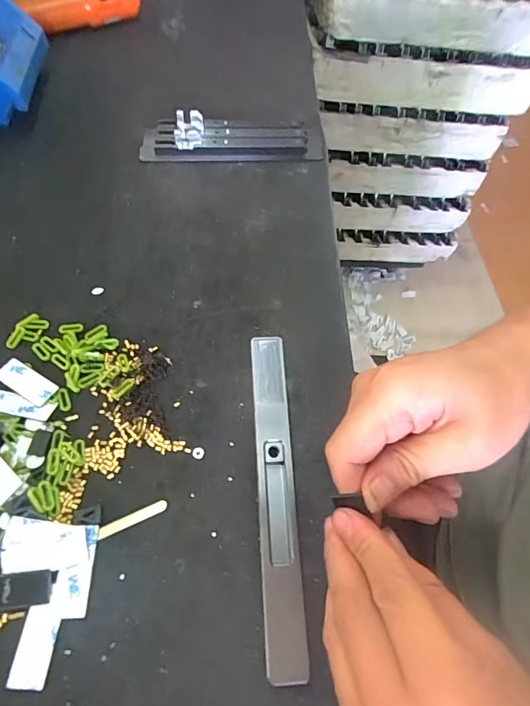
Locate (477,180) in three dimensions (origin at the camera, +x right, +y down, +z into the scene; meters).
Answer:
(0.529, -0.430, 1.024)

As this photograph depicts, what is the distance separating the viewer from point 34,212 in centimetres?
41.4

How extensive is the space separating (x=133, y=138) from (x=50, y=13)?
29.4 centimetres

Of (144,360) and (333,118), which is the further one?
(333,118)

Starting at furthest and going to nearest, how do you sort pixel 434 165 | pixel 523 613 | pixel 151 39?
pixel 434 165 → pixel 151 39 → pixel 523 613

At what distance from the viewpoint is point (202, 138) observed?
1.506ft

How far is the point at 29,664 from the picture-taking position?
23.3 centimetres

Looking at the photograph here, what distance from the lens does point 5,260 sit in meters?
0.38

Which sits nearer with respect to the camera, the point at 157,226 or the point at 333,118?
the point at 157,226

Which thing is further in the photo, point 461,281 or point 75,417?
point 461,281

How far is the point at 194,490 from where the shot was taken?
0.941 ft

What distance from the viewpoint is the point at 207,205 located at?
1.409ft

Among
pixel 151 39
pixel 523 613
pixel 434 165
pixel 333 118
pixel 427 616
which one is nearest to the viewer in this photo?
pixel 427 616

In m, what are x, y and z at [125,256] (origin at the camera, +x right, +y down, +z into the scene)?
(-0.132, -0.091, 0.389)

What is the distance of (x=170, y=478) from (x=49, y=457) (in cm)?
8.6

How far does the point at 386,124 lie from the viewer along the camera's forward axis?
0.89 meters

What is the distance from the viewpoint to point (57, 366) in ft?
1.07

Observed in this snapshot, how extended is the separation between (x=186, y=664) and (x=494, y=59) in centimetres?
106.0

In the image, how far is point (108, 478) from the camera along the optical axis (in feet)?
0.94

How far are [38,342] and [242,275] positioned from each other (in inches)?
7.25

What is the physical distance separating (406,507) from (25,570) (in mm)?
232

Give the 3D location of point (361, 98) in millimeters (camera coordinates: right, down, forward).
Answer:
(198, -519, 838)

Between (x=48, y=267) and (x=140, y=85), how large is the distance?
1.277 ft
